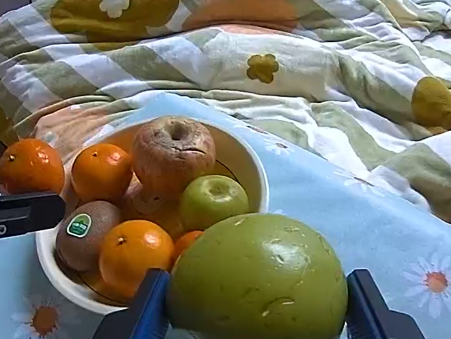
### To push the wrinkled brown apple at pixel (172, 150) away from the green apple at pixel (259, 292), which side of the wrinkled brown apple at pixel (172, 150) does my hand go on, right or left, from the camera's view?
right

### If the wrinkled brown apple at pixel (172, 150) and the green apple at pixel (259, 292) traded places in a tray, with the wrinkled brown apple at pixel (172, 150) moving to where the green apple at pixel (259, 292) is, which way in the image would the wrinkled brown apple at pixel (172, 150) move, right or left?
right

